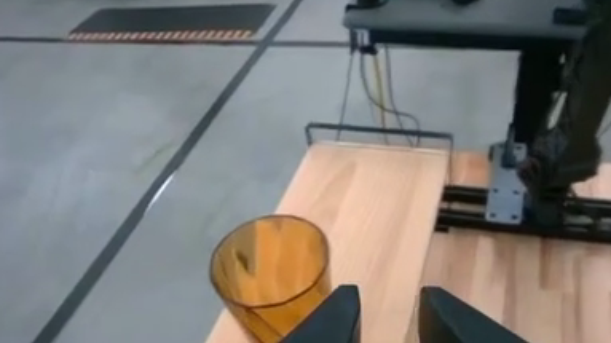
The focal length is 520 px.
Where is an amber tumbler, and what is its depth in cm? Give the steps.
Position in the image: (268, 259)
Edge pixels: (229, 309), (322, 233)
Size in the image = √((322 − 229)² + (309 − 233)²) = 120 px
Physical size ≈ 8.9 cm
Depth = focal length × physical size / size in the image = 520 × 8.9 / 120 = 38.6 cm
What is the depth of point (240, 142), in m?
2.532
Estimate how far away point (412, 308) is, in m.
0.524
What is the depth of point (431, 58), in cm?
278.8
